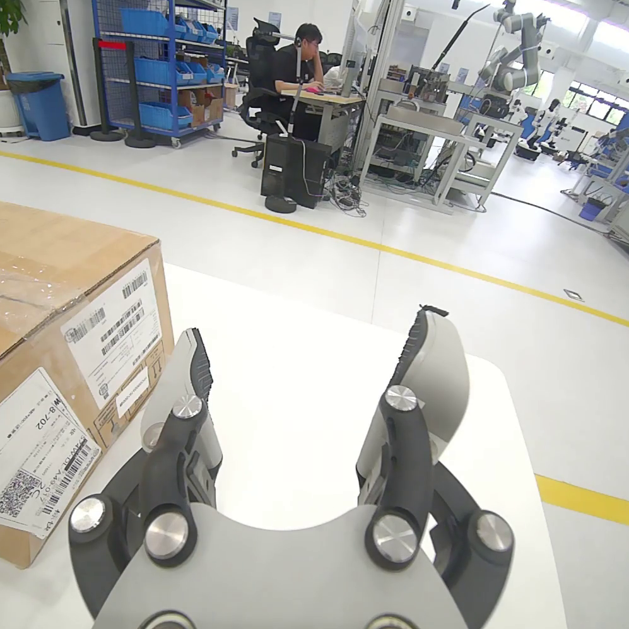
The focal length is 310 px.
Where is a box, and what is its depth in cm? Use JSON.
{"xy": [33, 326], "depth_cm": 18.6}
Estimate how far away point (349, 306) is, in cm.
151.4
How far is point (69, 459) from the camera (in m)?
0.246
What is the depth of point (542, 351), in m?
1.477
